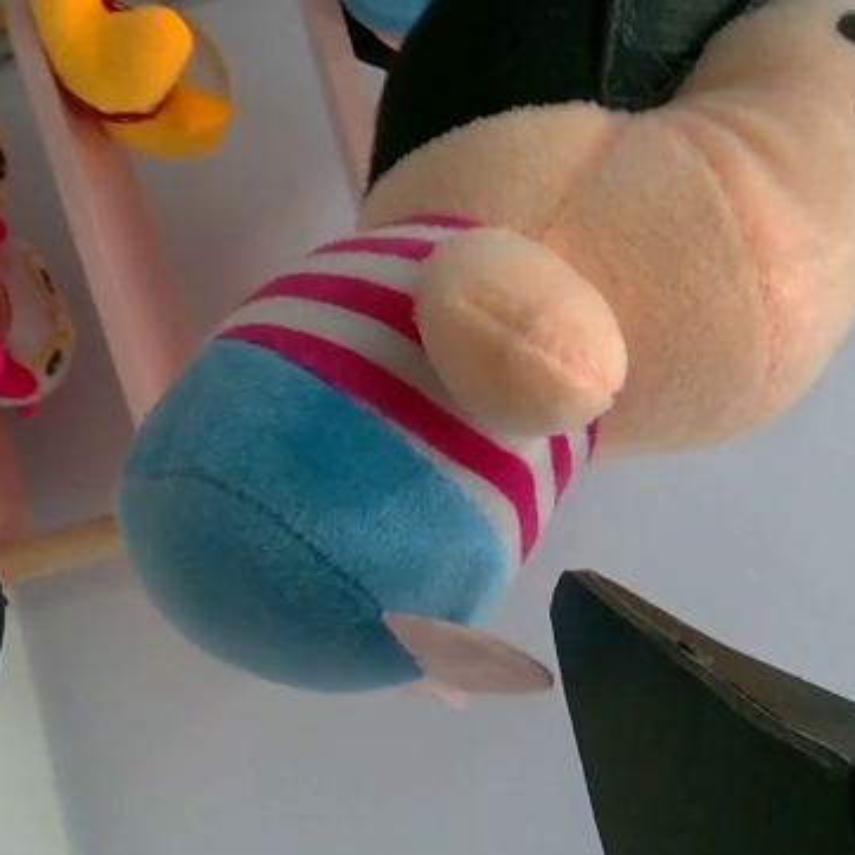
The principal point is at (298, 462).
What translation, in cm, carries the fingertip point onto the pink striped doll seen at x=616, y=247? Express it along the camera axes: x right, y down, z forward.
[5.3, -5.4, -0.6]

